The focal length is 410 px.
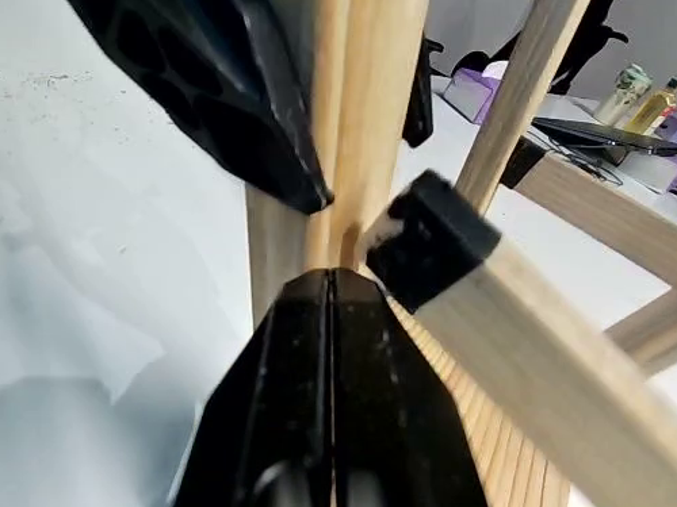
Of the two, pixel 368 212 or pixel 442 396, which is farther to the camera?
pixel 368 212

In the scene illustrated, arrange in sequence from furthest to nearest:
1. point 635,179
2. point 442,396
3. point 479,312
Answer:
point 635,179 > point 479,312 > point 442,396

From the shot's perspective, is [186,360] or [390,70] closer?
[390,70]

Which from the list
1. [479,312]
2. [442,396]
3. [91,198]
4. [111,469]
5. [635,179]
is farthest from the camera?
[635,179]

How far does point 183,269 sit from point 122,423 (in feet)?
0.310

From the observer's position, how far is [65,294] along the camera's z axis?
0.211 meters

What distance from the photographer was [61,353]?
190 millimetres

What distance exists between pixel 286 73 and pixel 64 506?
17.3 centimetres

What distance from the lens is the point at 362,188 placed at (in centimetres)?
10.6

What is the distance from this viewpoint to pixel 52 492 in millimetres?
154

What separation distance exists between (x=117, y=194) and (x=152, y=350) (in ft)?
0.407

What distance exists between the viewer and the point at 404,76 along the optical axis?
0.098 metres

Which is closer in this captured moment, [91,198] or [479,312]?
[479,312]

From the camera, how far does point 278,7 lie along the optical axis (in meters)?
0.079

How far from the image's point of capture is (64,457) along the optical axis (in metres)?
0.163

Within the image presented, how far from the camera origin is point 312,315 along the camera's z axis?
75 millimetres

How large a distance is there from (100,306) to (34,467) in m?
0.079

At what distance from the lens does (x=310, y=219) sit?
102mm

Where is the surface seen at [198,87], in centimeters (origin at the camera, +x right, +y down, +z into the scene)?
(-2.7, -3.2, 7.9)

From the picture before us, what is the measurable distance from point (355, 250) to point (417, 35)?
5.5 cm

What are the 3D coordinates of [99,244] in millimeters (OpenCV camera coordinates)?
(-138, -5, 241)

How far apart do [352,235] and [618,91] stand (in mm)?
1259

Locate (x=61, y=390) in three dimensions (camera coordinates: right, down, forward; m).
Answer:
(-0.120, 0.059, 0.180)
